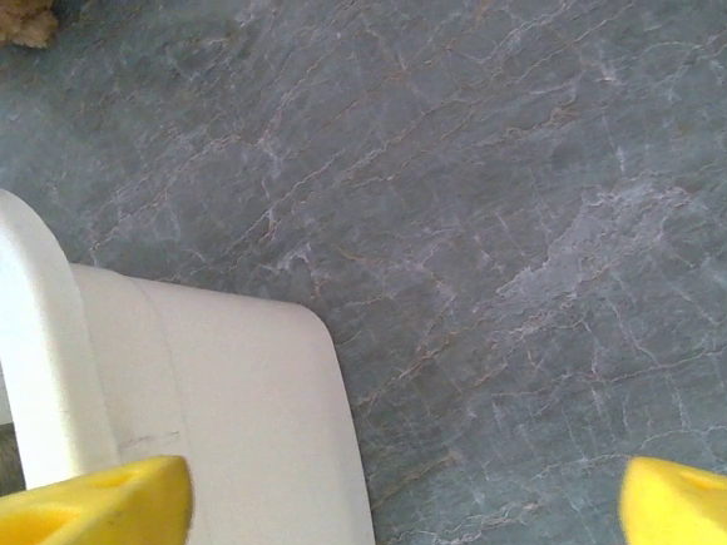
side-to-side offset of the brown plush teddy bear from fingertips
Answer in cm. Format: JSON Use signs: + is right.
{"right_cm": -25.1}

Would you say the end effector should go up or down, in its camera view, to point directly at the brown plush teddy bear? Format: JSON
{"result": "up"}

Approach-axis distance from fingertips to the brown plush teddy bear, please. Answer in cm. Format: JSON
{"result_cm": 30.2}

